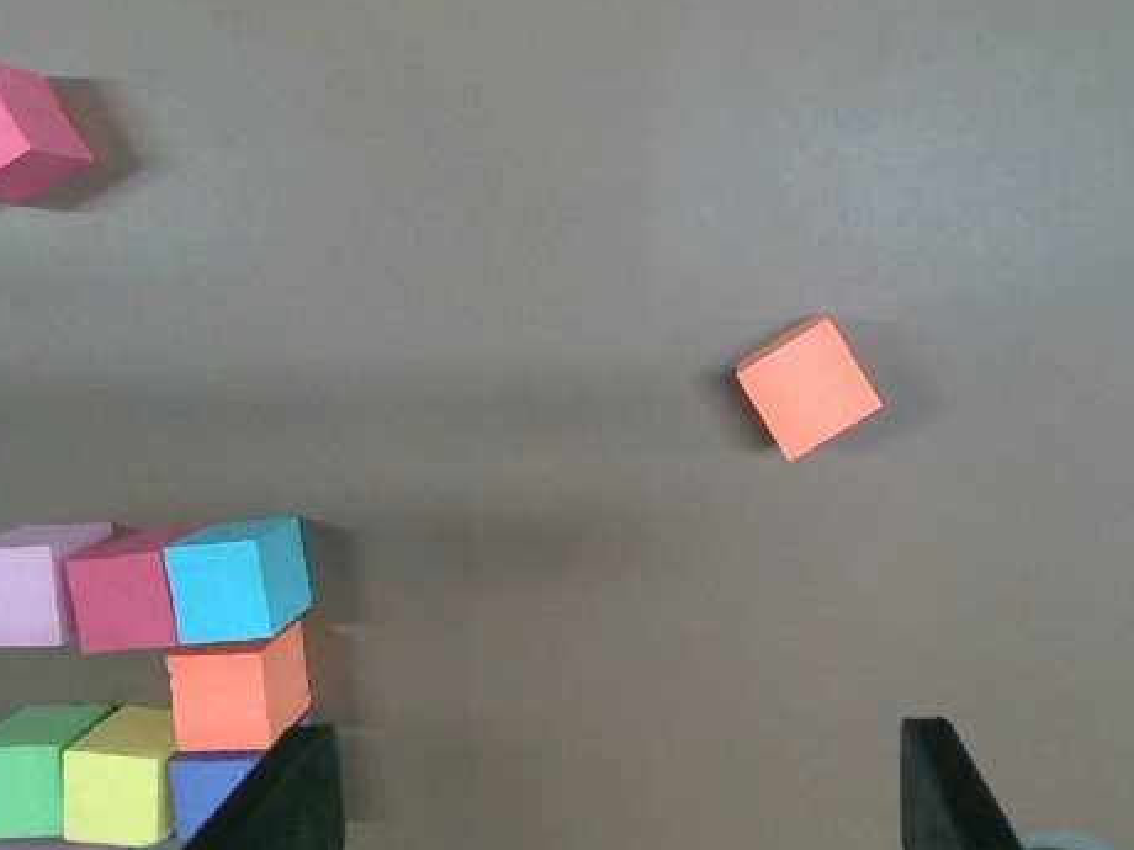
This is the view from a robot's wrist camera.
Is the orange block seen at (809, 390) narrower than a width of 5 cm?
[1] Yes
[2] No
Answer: 2
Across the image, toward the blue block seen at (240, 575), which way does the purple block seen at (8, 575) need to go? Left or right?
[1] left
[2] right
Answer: 2
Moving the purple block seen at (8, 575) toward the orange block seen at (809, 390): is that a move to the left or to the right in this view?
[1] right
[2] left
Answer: 1
